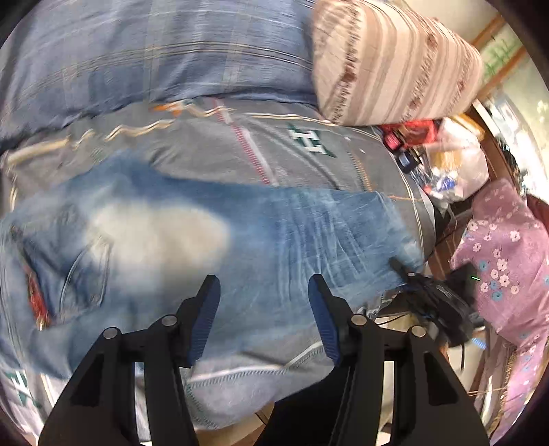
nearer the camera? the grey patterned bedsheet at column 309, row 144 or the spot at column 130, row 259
The spot at column 130, row 259
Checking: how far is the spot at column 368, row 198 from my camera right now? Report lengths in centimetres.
33.0 centimetres
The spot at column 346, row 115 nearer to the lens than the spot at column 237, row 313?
No
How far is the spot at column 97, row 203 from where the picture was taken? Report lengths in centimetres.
18.9 centimetres
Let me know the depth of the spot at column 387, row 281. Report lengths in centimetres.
27.6 centimetres
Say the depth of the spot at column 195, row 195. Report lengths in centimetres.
23.7 centimetres
